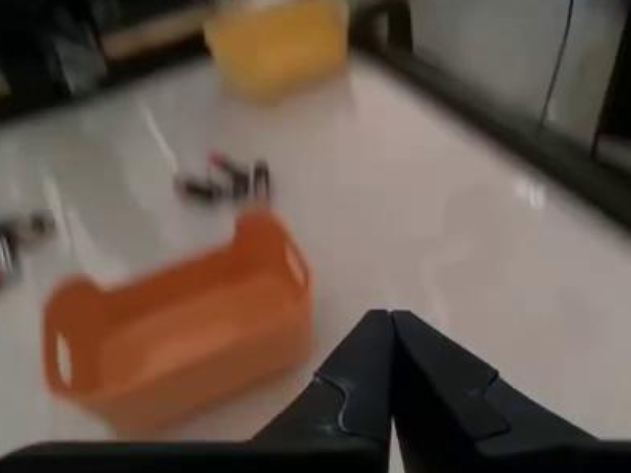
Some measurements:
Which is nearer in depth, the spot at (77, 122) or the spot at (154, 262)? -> The spot at (154, 262)
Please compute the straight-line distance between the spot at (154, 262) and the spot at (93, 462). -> Approximately 408 millimetres
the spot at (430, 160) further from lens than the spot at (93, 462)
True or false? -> True
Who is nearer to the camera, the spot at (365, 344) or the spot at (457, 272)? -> The spot at (365, 344)
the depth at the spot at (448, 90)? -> Approximately 522 millimetres
